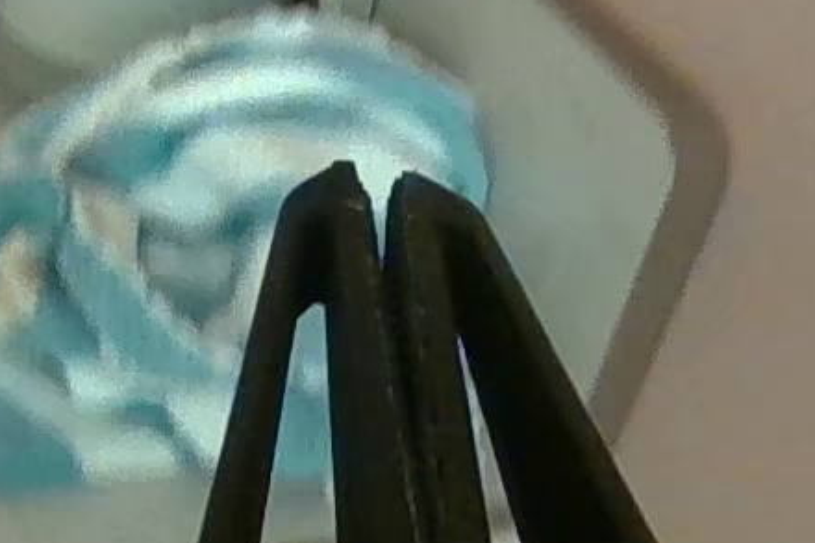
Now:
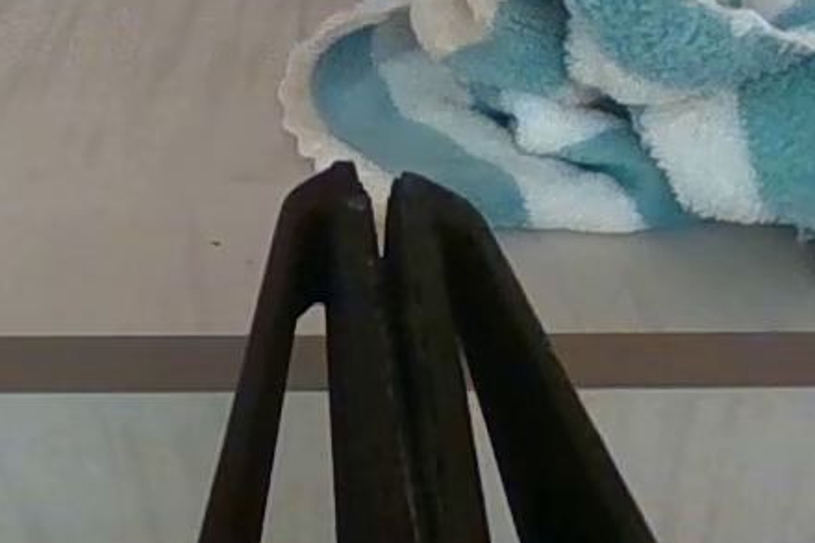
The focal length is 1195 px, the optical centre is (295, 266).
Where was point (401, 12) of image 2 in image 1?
out of view
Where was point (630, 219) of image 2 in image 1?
[168, 466]
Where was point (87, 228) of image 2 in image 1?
out of view
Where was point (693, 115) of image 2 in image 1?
[202, 407]
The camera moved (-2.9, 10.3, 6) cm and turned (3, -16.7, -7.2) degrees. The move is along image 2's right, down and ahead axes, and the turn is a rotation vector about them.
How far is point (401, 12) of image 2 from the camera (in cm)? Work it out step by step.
Match in image 1: out of view, so can't triangulate
Estimated depth: about 37.3 cm
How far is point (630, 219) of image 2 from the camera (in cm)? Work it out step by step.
Match in image 1: (168, 466)
Lens distortion: small
With the camera's turn undone = (168, 466) rotated by (-3, 16.7, 7.2) degrees = (490, 538)
Parallax in y = 538 - 219 = 319 px
Pixels from centre = 538 - 266 = 272 px
Depth = (focal length * move down - pixels from centre * move ahead) / parallax = (1195 * 10.3 - 272 * 6) / 319 = (12308.5 - 1632) / 319 = 10676.5 / 319 = 33.5 cm
